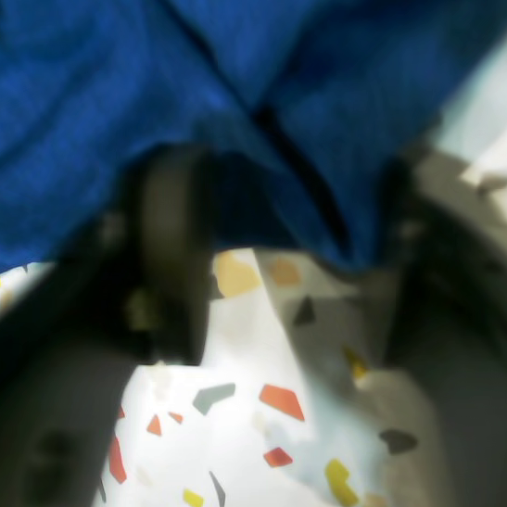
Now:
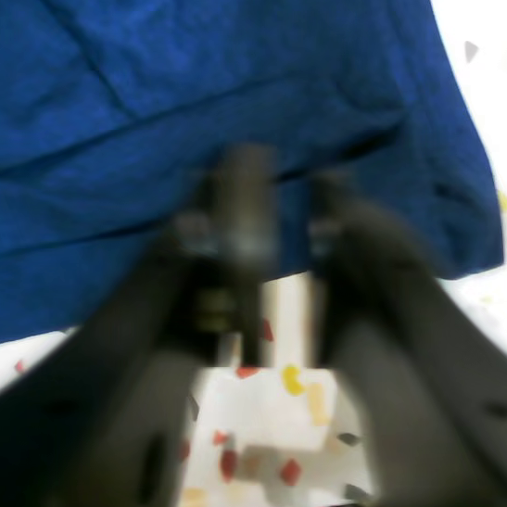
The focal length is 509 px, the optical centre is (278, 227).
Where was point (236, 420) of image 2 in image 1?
out of view
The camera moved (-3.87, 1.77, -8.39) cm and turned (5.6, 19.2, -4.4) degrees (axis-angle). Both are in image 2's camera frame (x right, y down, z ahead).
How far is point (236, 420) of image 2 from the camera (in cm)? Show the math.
Same point in image 1: out of view, so can't triangulate
Depth ≈ 21.0 cm
